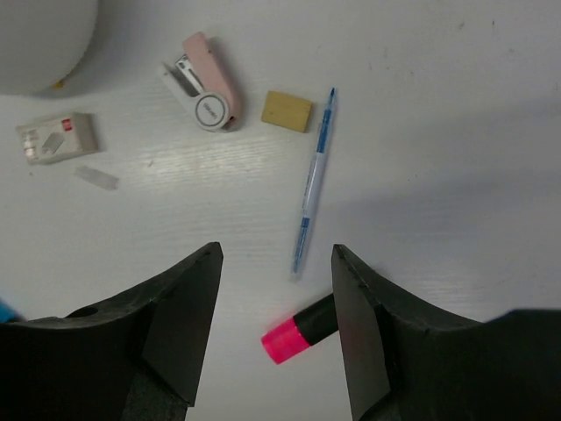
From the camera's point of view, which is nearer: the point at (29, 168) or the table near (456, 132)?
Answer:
table near (456, 132)
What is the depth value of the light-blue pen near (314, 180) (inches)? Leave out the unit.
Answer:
10.0
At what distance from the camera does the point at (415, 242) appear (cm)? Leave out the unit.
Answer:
25.2
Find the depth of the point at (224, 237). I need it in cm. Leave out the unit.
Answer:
27.2
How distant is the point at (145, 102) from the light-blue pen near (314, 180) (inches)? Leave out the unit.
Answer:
5.6
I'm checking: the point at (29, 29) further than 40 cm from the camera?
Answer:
No.
